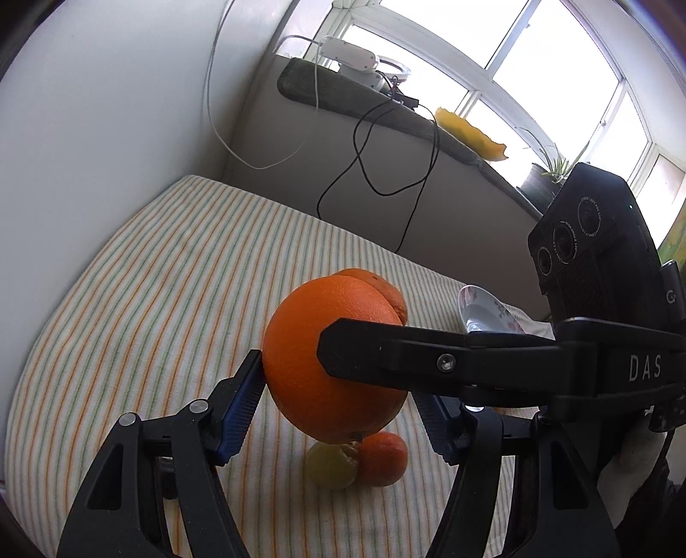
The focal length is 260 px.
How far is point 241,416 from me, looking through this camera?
Roughly 8.0 centimetres
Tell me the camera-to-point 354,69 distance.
Roughly 39.0 centimetres
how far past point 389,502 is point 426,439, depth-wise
Roughly 4.9 centimetres
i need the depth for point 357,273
Roughly 20.2 centimetres
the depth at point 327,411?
Roughly 8.9 centimetres
